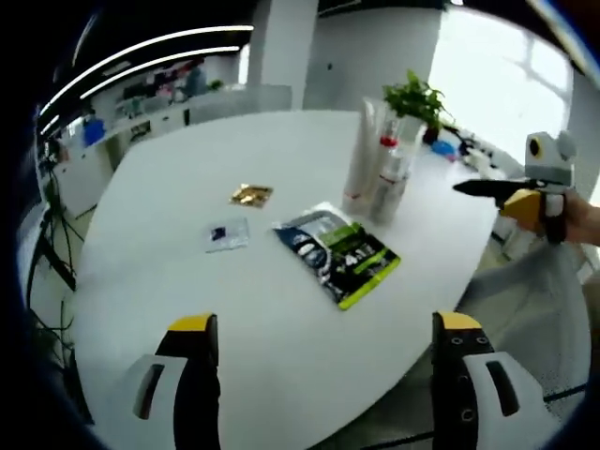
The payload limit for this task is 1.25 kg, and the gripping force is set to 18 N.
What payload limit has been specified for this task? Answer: 1.25 kg
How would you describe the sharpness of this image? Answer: Somewhat soft and blurry
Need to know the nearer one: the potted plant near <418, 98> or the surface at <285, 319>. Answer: the surface at <285, 319>
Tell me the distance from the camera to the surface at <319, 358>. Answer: approximately 6.4in
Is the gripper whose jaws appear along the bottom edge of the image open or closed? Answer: The gripper is open.
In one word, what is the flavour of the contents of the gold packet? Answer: Unknown
